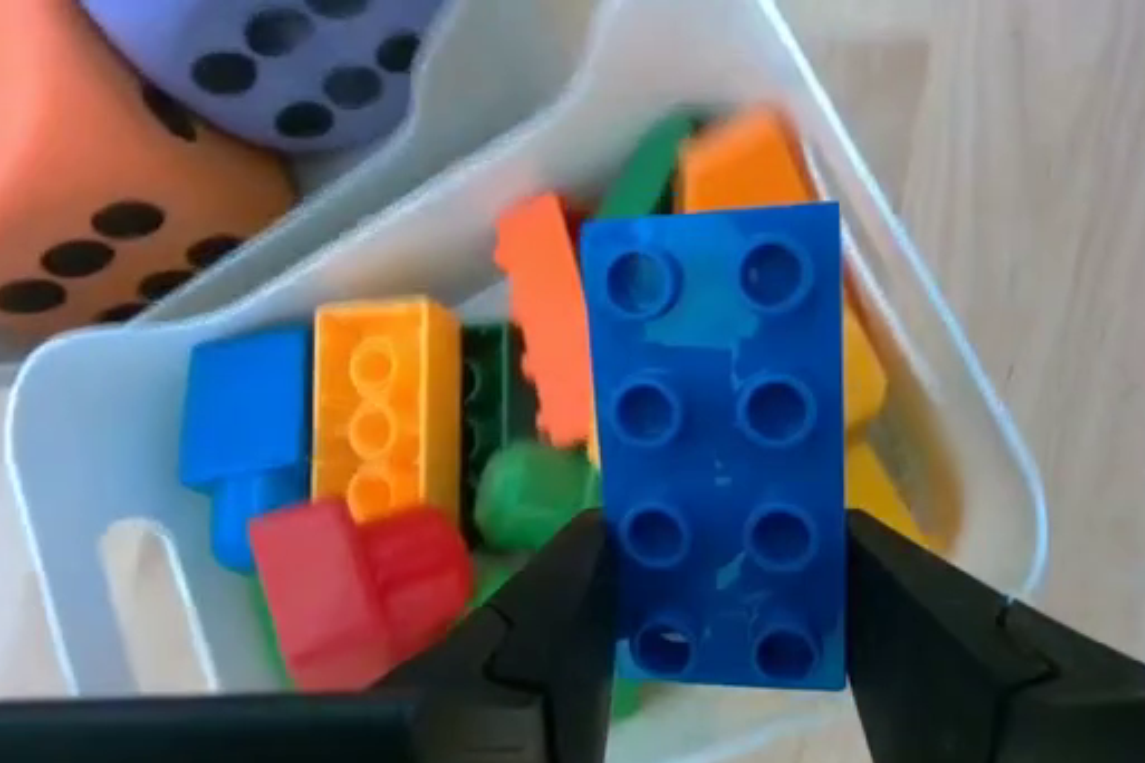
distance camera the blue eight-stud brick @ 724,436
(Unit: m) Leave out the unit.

0.093

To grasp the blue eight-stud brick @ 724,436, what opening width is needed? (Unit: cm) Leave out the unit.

3.1

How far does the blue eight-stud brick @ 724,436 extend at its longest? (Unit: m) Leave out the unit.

0.061

